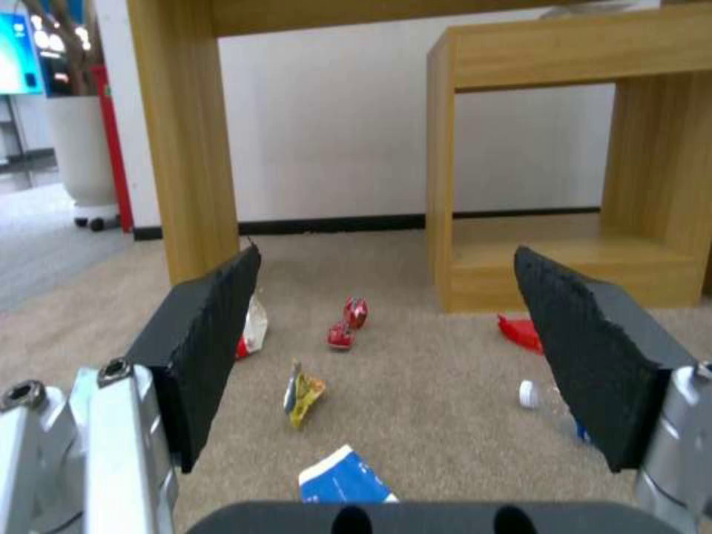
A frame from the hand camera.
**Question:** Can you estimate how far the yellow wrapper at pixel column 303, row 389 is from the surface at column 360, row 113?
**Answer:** Roughly 0.99 m.

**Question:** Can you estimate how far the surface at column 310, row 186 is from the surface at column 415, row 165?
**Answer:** Roughly 0.42 m.

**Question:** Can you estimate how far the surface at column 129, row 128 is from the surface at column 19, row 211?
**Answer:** Roughly 1.52 m.

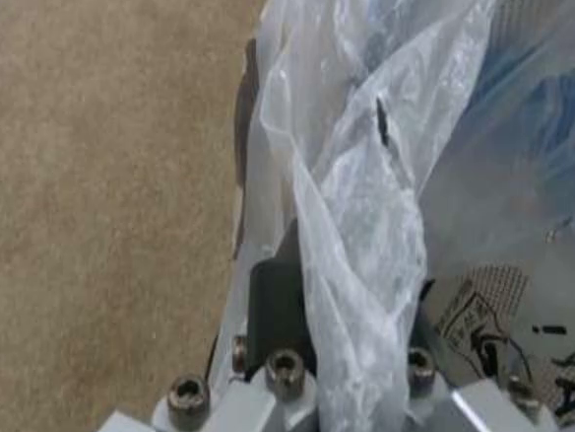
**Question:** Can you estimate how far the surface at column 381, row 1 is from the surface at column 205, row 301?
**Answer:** Roughly 0.31 m.

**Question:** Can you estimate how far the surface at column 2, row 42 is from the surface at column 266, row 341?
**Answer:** Roughly 0.54 m.

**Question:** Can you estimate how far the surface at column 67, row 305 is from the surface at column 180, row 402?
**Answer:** Roughly 0.34 m.

